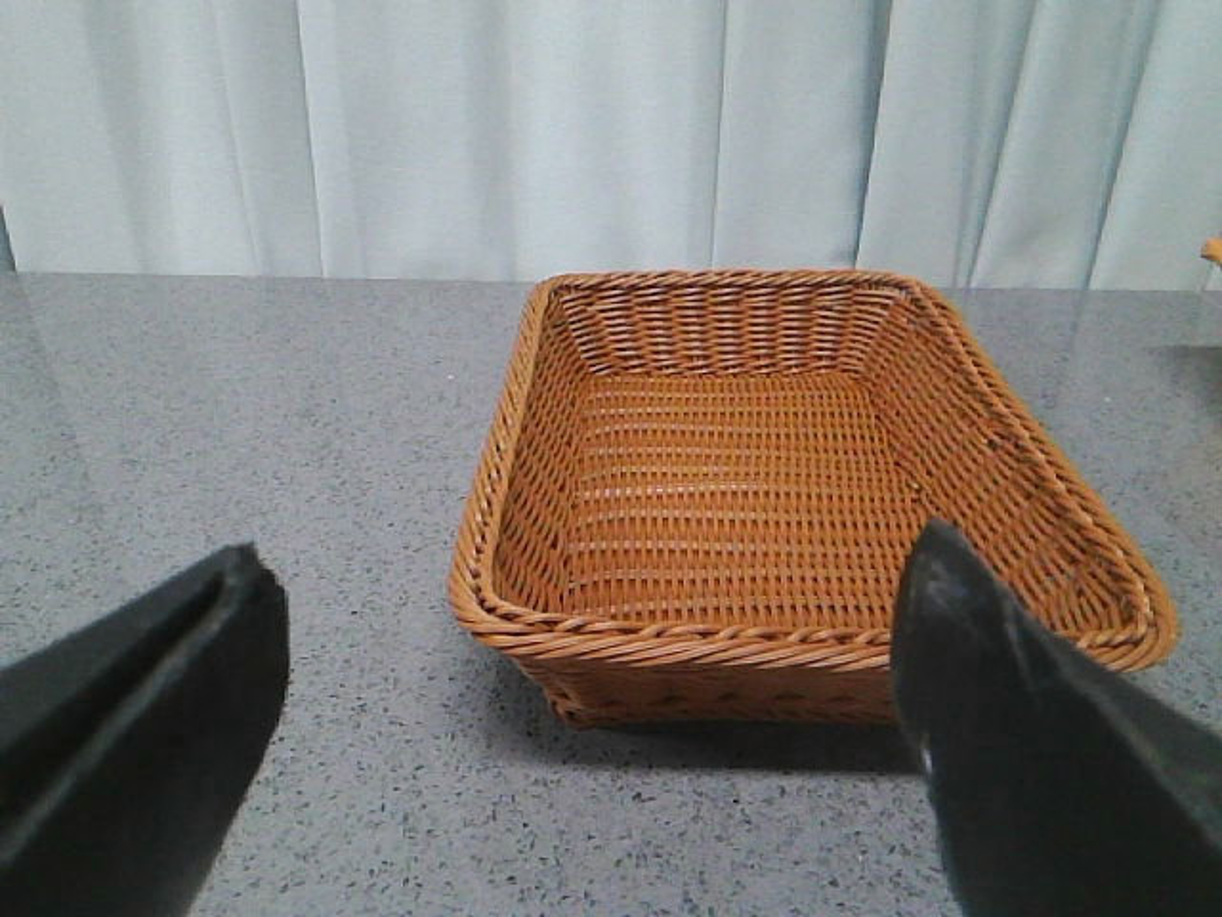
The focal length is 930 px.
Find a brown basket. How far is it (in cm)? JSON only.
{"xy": [722, 449], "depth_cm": 50.9}
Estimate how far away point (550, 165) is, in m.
0.728
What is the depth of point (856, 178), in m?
0.721
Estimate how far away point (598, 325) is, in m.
0.583
